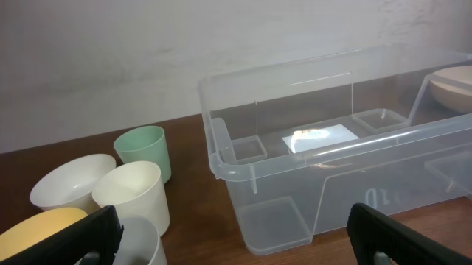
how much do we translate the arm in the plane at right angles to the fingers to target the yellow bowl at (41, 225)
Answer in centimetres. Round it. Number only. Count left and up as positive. (+25, -16)
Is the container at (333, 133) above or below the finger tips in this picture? above
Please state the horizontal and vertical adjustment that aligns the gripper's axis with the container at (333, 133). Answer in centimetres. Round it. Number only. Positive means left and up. (-18, -13)
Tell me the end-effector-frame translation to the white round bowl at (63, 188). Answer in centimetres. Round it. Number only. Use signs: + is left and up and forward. (+29, -19, +24)
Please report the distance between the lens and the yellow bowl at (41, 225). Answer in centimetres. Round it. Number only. 30
